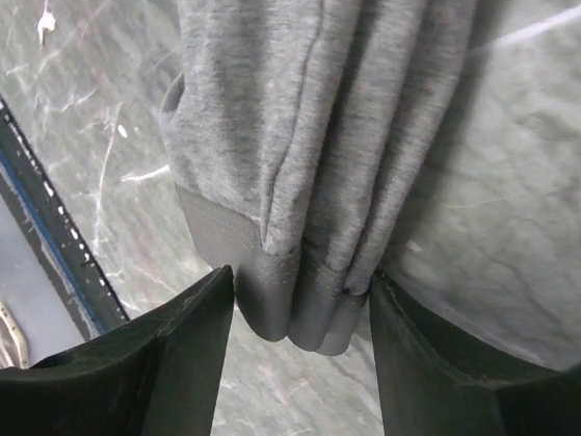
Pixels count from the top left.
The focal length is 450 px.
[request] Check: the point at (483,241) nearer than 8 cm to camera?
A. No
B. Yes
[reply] A
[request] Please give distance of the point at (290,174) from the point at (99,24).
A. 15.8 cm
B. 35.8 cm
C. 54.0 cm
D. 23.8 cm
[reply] A
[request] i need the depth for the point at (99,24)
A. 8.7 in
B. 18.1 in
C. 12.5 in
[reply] A
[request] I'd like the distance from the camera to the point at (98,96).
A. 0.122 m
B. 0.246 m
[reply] B
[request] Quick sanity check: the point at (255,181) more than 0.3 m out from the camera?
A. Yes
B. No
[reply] B
